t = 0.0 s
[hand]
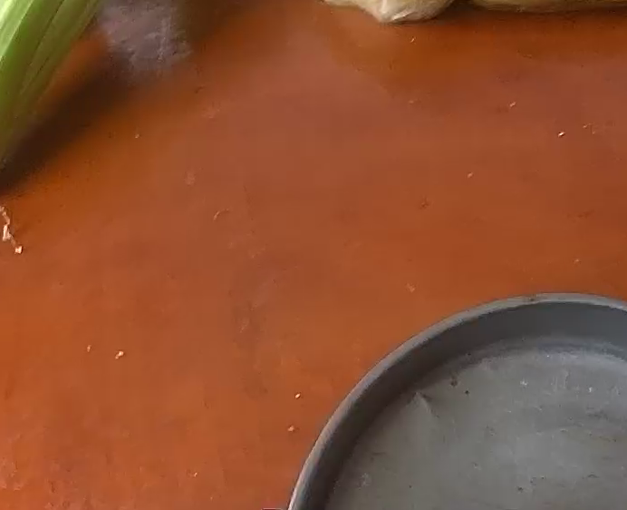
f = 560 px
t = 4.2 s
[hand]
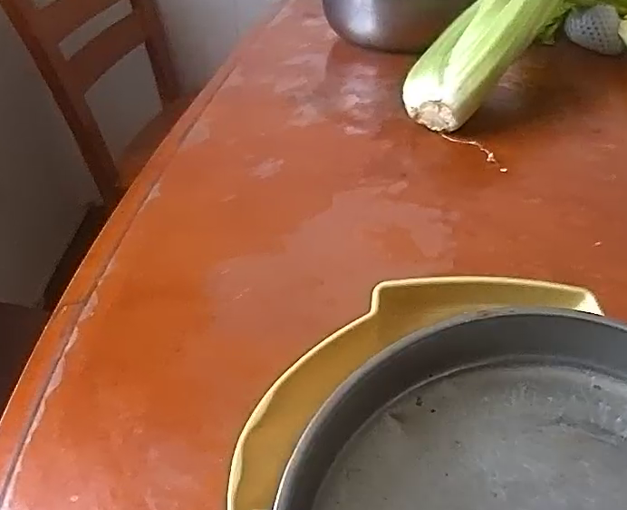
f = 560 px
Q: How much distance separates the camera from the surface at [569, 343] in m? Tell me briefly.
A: About 0.139 m from the camera.
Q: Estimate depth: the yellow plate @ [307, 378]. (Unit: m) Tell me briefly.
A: The yellow plate @ [307, 378] sits about 0.147 m away.
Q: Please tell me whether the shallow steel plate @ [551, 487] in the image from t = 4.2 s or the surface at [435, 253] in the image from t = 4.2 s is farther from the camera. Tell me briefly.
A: It would be the surface at [435, 253] in the image from t = 4.2 s.
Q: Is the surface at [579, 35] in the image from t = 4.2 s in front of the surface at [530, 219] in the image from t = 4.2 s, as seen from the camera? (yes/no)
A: no
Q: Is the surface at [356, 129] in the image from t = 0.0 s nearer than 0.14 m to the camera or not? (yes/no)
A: no
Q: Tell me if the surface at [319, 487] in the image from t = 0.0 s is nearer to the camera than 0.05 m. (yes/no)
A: no
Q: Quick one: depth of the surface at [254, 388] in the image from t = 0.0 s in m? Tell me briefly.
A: Depth: 0.151 m.
